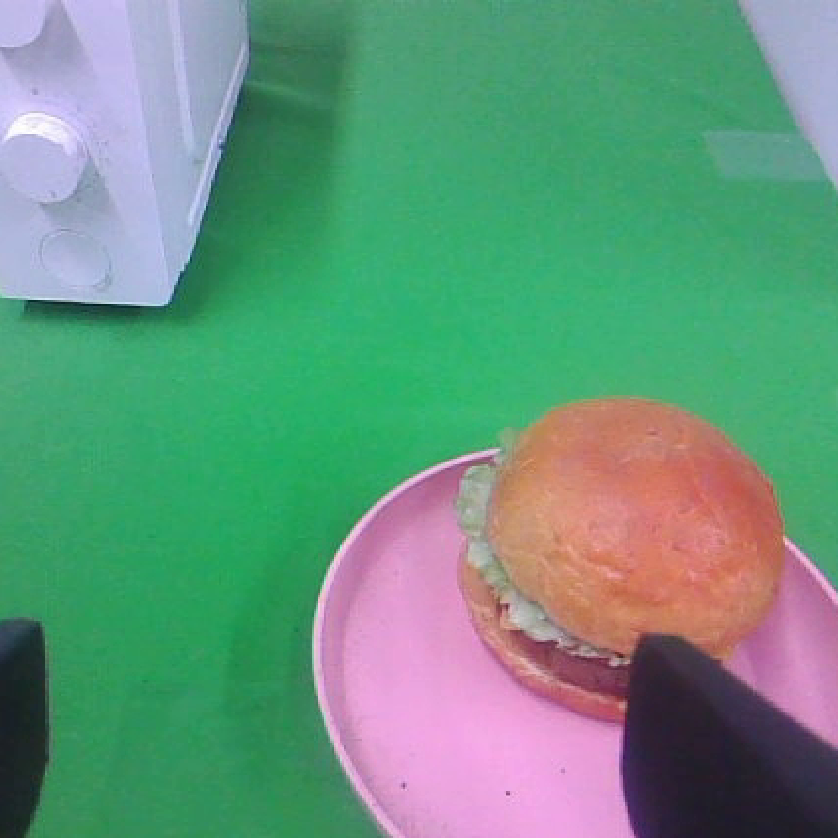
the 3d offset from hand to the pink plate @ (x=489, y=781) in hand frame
2.2 inches to the right; 7.0 inches down; 7.7 inches forward
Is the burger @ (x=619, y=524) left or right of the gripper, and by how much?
3.8 inches to the right
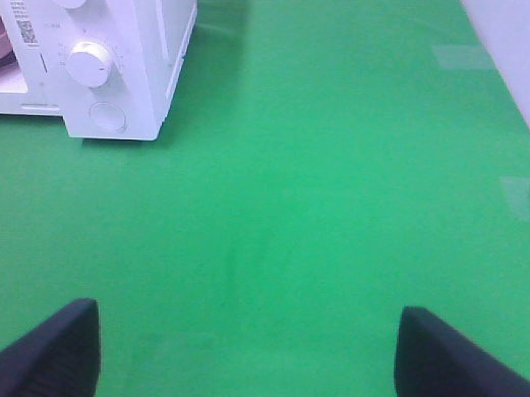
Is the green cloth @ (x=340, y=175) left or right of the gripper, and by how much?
3.7 inches to the right
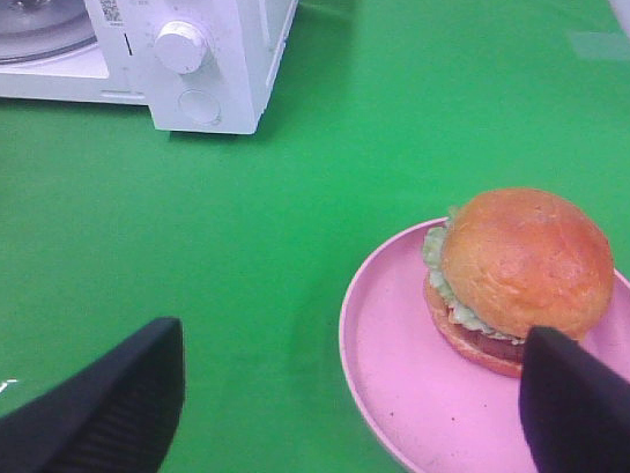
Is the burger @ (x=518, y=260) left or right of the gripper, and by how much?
3.8 inches to the right
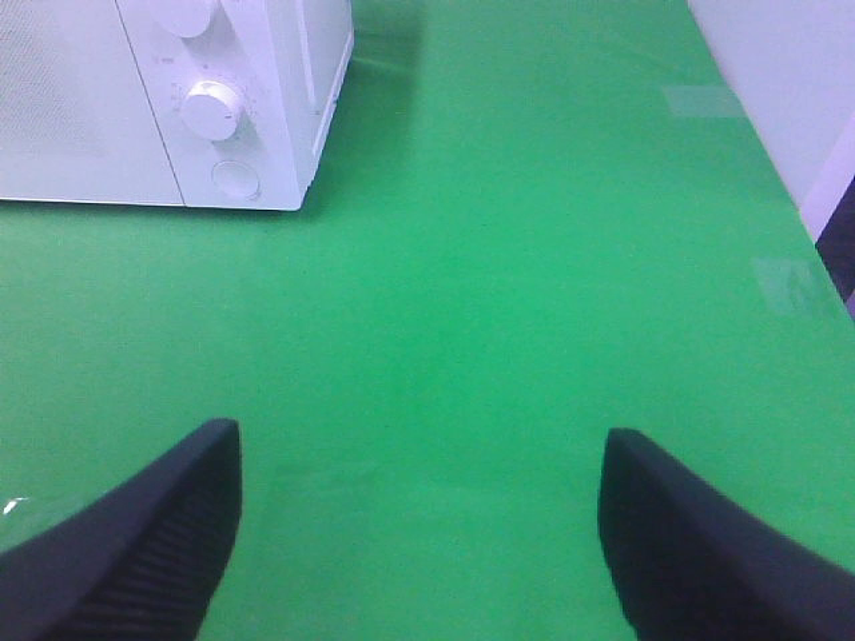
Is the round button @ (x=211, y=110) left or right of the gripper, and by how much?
5.3 inches to the left
